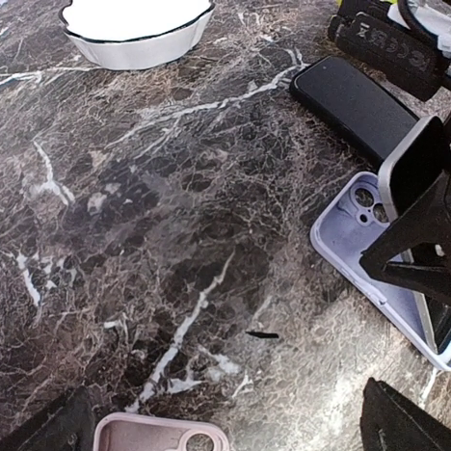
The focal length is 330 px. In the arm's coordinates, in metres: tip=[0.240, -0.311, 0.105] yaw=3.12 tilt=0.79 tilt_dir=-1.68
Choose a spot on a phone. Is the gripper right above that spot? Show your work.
Phone: at (368, 116)
Going straight down, the gripper lands at: (213, 383)
Offset right in the picture: about 0.126 m
Offset up in the picture: about 0.192 m
Picture right, in the arm's axes = (cos(yaw), sin(yaw)) = (cos(3.12), sin(3.12)) = (-1.000, 0.022)
Picture up, in the arm's axes = (-sin(yaw), cos(yaw)) = (-0.022, -1.000)
Move = offset right * picture right + offset up * picture up = 0.126 * (-1.000, 0.022) + 0.192 * (-0.022, -1.000) = (-0.130, -0.189) m
New position = tip + move = (0.240, -0.311) + (-0.130, -0.189) = (0.110, -0.500) m
Length of the move = sqrt((-0.130)^2 + (-0.189)^2) = 0.229 m
Lined up (within 0.02 m)? 0.229 >= 0.02, so no
